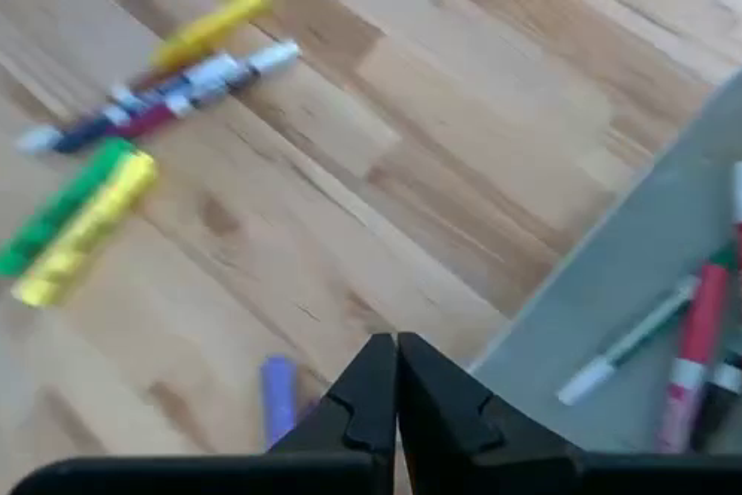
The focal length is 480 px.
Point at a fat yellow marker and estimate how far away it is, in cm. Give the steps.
Location: (37, 289)
Edge pixels: (25, 303), (151, 158)
Size in the image = √((151 - 25)² + (303 - 158)²) = 192 px
Physical size ≈ 12.3 cm
Distance = focal length · physical size / size in the image = 480 · 12.3 / 192 = 30.8 cm
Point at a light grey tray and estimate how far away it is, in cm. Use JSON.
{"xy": [657, 236], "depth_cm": 24.6}
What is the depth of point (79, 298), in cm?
31.4
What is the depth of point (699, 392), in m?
0.23
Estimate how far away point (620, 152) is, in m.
0.26
